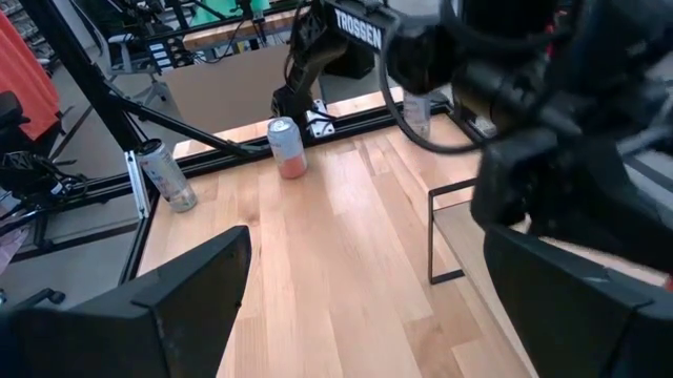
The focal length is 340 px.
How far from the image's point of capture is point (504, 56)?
22.6cm

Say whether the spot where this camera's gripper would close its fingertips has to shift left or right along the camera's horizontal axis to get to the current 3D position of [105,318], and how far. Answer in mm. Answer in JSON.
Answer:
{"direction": "left", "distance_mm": 48}

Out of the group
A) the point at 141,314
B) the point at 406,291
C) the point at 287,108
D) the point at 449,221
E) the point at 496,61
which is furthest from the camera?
the point at 287,108

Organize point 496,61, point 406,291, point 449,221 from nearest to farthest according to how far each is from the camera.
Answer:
point 496,61 → point 449,221 → point 406,291

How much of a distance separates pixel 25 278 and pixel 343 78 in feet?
8.672

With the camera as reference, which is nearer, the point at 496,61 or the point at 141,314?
the point at 141,314

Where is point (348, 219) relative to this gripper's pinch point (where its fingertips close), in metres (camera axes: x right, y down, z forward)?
(0.011, 0.038, 0.519)

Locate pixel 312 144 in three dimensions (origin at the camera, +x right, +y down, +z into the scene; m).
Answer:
(-0.059, -0.110, 0.837)

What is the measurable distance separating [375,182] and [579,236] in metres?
0.529

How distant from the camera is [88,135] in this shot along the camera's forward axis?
322.7 cm

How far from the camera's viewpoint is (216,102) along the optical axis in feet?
6.685

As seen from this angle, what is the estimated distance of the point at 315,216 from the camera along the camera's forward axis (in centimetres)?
65.0

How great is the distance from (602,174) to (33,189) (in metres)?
1.020

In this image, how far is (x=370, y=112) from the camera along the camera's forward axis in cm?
87.5

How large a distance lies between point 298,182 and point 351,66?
2530 millimetres

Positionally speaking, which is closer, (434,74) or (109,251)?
(434,74)

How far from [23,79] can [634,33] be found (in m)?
4.079

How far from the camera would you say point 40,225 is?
215.9 centimetres

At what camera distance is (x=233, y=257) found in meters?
0.092

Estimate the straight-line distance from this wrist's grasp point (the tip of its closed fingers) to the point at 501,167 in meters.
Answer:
0.086

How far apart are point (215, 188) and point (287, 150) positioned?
205mm

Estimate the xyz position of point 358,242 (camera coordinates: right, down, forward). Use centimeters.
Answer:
(3.6, 9.0, 58.6)

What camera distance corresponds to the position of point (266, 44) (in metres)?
1.897

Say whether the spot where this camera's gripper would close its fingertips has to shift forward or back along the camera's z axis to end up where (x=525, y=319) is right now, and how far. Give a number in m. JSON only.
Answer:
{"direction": "back", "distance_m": 0.022}

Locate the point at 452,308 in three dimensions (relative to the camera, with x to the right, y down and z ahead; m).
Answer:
(0.160, 0.164, 0.470)

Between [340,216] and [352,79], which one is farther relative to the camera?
[352,79]

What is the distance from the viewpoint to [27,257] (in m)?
1.994
